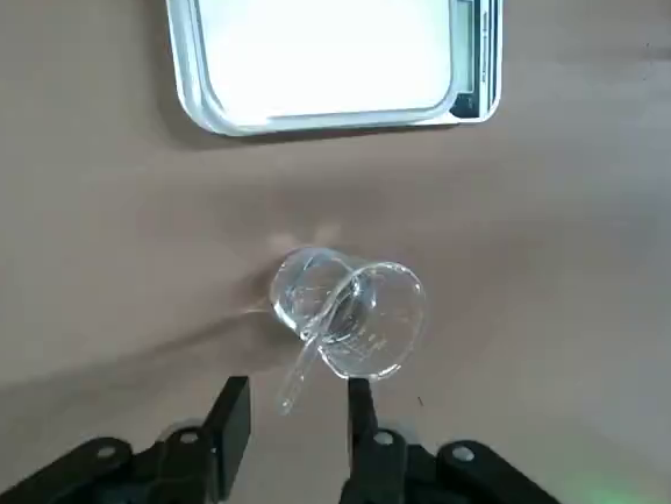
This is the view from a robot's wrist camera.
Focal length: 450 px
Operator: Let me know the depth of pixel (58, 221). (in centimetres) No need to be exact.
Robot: The camera is separated from pixel (58, 221) by 20 centimetres.
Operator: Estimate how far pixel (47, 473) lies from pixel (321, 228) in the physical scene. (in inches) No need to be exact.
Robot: The segment joining pixel (321, 228) and pixel (47, 473) has a length of 8 inches.
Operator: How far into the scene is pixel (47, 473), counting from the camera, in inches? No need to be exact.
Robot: Relative to the camera, pixel (47, 473) sits at a depth of 4 inches.
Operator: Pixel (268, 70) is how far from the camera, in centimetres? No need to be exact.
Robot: Pixel (268, 70) appears at a camera distance of 20 centimetres.
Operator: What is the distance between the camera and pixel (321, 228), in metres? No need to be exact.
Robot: The distance from the camera to pixel (321, 228) is 0.27 metres.
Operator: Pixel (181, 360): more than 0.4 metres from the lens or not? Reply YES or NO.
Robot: NO
